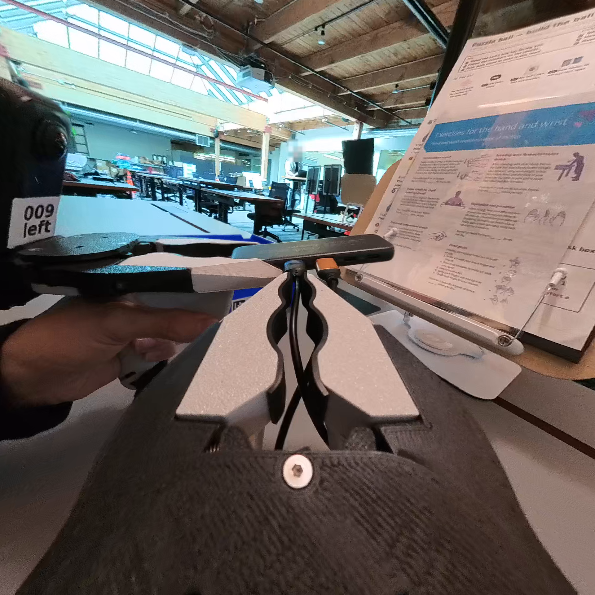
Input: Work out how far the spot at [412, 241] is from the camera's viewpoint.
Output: ~36.4 centimetres
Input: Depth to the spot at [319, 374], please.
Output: ~7.5 centimetres
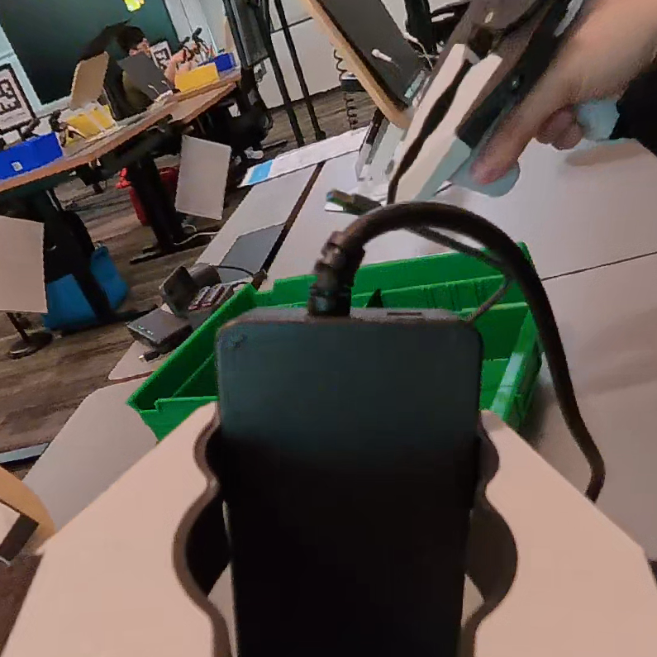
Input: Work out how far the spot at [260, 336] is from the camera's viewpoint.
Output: ~11.7 centimetres
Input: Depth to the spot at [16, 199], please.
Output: ~349.0 centimetres
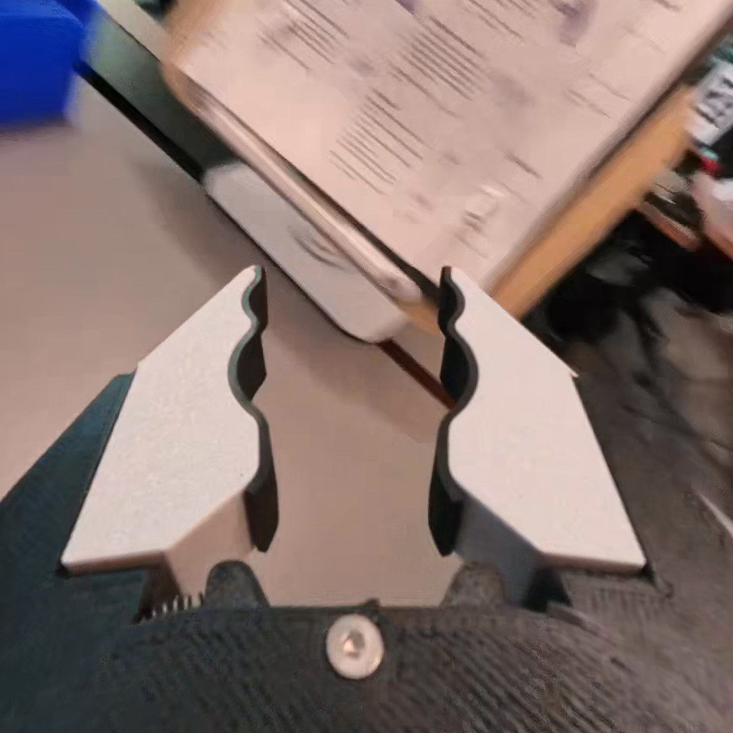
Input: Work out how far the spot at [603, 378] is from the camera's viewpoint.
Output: ~213.5 centimetres
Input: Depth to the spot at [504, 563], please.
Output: ~7.1 centimetres
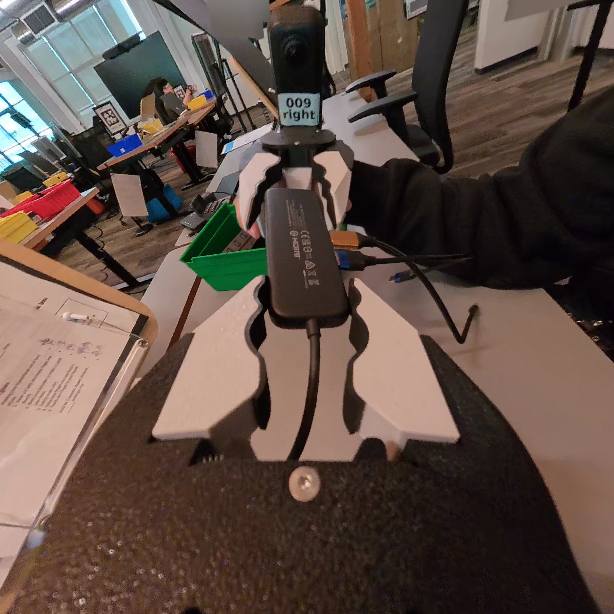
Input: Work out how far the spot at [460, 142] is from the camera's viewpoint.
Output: ~213.7 centimetres
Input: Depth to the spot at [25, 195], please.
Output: ~376.1 centimetres
